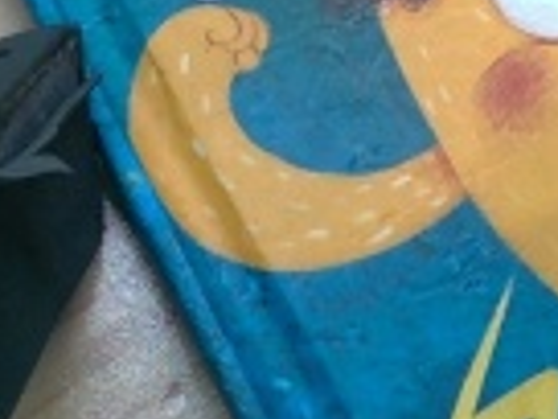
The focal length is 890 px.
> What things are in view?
An illustrated book, dark gripper parts, a pale surface
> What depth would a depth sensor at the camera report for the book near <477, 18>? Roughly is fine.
12 cm
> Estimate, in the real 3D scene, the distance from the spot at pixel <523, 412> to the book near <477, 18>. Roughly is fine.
5 cm
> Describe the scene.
A close, slightly blurry view shows a blue book-like cover with a painted orange-yellow character, including a curved arm and a rosy cheek. A yellow pointed shape is painted near the bottom right. Dark gripper parts show at the left edge, above a pale greyish surface.
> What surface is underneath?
It's a pale, greyish, speckled surface.
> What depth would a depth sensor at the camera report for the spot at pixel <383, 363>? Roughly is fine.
10 cm
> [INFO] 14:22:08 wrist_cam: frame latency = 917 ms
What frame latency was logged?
The logged frame latency was 917 ms.
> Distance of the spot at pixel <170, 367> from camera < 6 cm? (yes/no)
No
